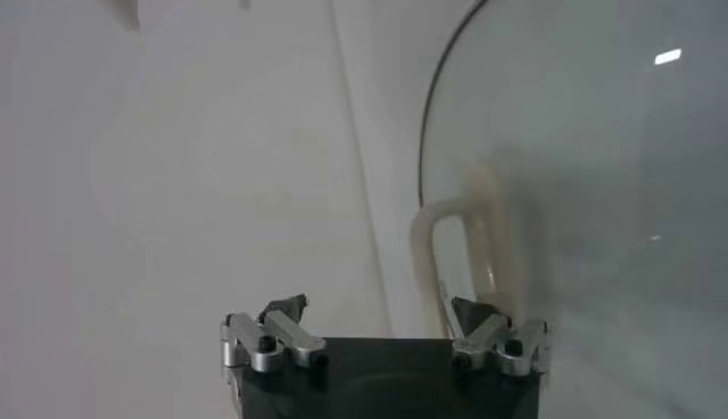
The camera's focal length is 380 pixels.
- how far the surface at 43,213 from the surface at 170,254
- about 15.6 cm
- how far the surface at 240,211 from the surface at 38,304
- about 27.6 cm
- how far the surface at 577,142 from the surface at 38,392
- about 66.0 cm
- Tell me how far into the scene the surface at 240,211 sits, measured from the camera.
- about 51.0 cm
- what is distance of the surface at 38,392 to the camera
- about 47.9 cm
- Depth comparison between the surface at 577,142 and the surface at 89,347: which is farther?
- the surface at 89,347
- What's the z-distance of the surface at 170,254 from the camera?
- about 49.8 cm
